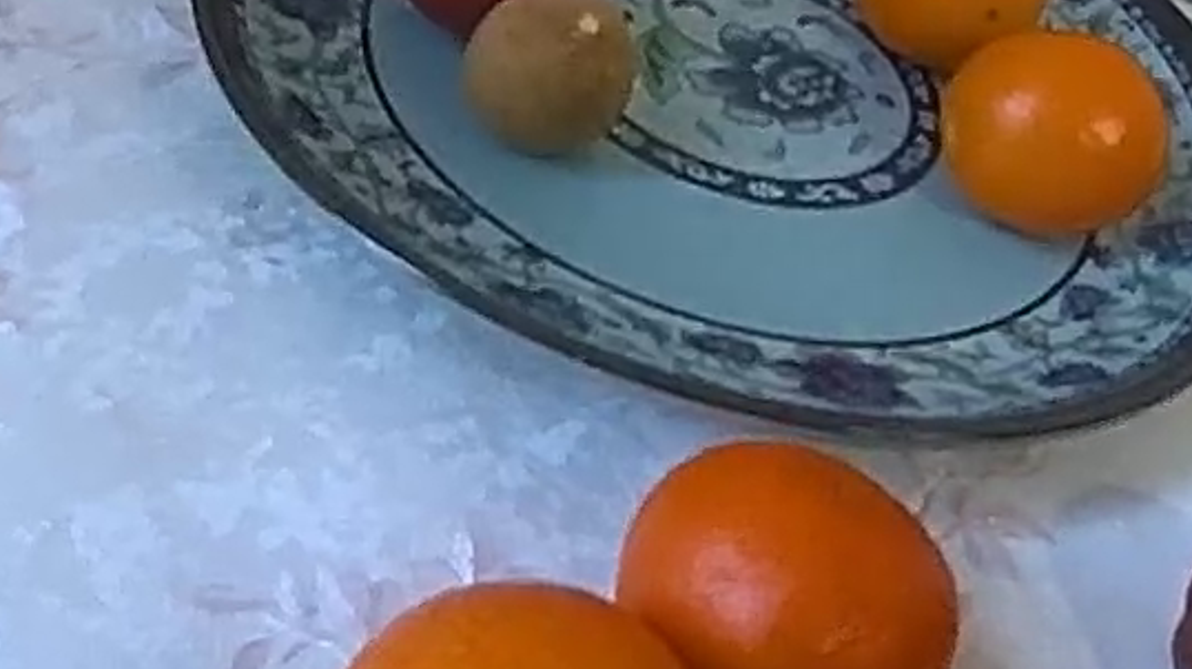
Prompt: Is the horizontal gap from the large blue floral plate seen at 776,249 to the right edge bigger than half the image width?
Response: no

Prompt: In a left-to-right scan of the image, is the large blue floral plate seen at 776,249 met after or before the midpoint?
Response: after

